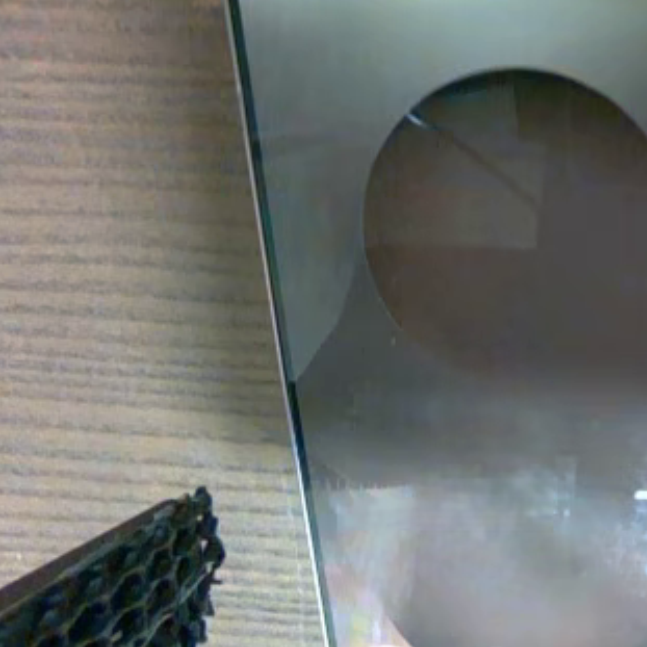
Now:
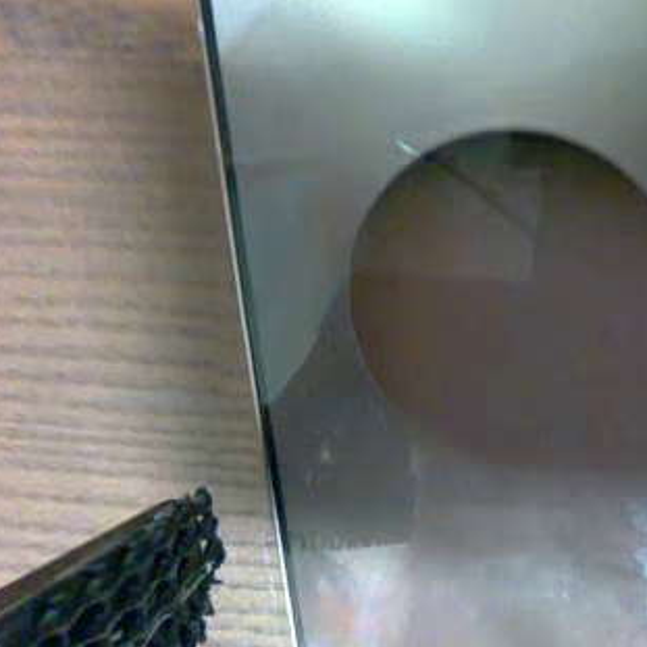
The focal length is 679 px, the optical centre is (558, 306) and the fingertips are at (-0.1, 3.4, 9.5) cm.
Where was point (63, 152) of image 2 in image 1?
[89, 96]
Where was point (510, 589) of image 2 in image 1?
[516, 509]
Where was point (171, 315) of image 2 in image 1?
[194, 251]
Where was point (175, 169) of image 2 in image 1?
[197, 112]
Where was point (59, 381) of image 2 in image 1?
[87, 316]
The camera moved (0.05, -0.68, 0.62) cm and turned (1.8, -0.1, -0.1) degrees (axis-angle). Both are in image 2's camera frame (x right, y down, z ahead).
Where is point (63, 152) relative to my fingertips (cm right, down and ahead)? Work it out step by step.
Match in image 1: (89, 96)
Lens distortion: small
Without the rotation = (89, 96) rotated by (-1.8, 0.1, 0.1) degrees = (95, 119)
Shift in y = 119 - 152 = -33 px
Pixels from centre = 119 - 306 = -187 px
Depth = (focal length * move down - pixels from centre * move ahead) / shift = (679 * (-0.68) - (-187) * 0.62) / (-33) = (-461.72 - (-115.94)) / (-33) = -345.78 / (-33) = 10.5 cm
Right of the camera = (x - centre x) * depth / focal length = (63 - 558) * 10.5 / 679 = -7.7 cm
Down from the camera = (y - centre y) * depth / focal length = (152 - 306) * 10.5 / 679 = -2.4 cm
From the fingertips = (right, down, depth) - fingertips = (-7.7, -2.4, 10.5) - (-0.1, 3.4, 9.5) = (-7.6, -5.8, 1.0) cm
Would closing now pinch that exact spot? no
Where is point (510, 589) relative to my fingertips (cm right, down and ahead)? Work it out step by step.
Match in image 1: (516, 509)
Lens distortion: small
Without the rotation = (516, 509) rotated by (-1.8, 0.1, 0.1) degrees = (516, 532)
Shift in y = 532 - 589 = -57 px
Pixels from centre = 532 - 306 = 226 px
Depth = (focal length * move down - pixels from centre * move ahead) / shift = (679 * (-0.68) - 226 * 0.62) / (-57) = (-461.72 - 140.12) / (-57) = -601.84 / (-57) = 10.6 cm
Right of the camera = (x - centre x) * depth / focal length = (510 - 558) * 10.6 / 679 = -0.7 cm
Down from the camera = (y - centre y) * depth / focal length = (589 - 306) * 10.6 / 679 = 4.4 cm
From the fingertips = (right, down, depth) - fingertips = (-0.7, 4.4, 10.6) - (-0.1, 3.4, 9.5) = (-0.6, 1.0, 1.1) cm
Would closing now pinch that exact spot? maybe
